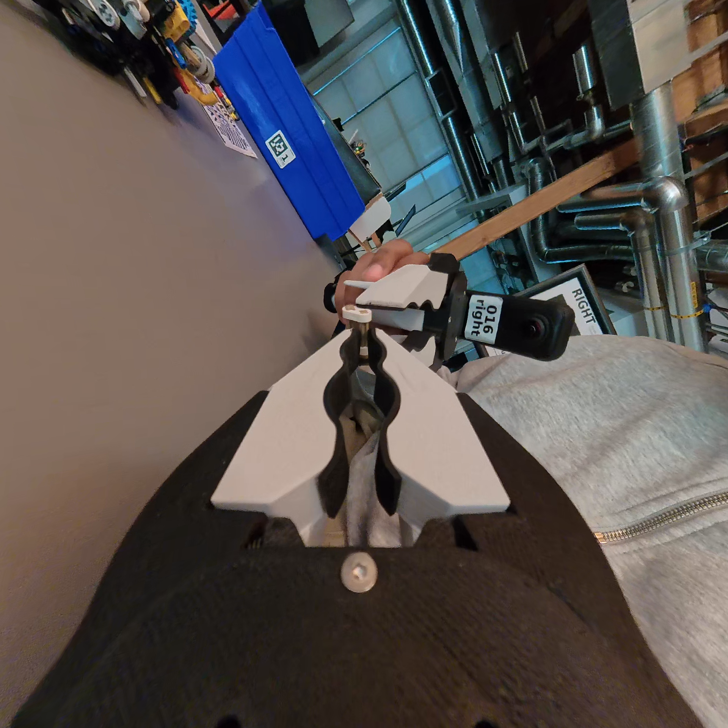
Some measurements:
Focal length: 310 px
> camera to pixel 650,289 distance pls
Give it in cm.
243.2 centimeters
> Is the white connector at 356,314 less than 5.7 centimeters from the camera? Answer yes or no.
No
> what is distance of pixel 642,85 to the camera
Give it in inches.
74.8 inches
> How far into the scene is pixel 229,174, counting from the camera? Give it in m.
0.308 meters
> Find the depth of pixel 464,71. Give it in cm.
420.0 centimeters
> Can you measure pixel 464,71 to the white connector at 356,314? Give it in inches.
230.9 inches
